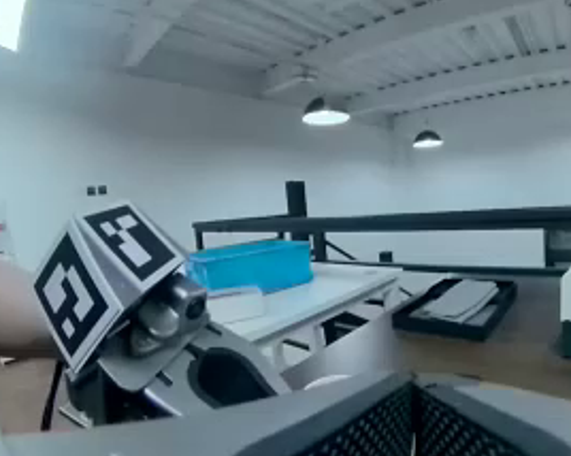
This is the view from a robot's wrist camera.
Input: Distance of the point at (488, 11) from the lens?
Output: 2089 mm
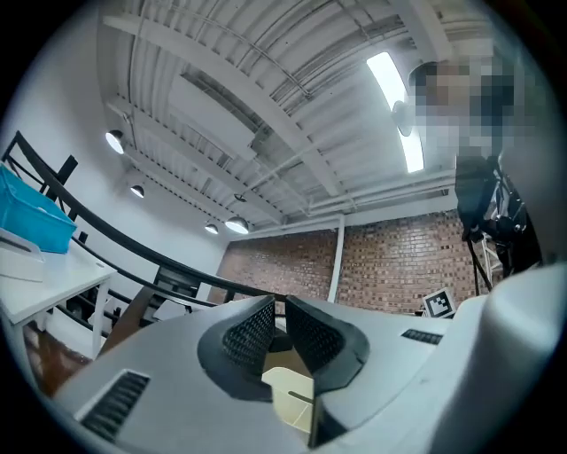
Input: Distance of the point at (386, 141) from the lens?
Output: 1375 mm
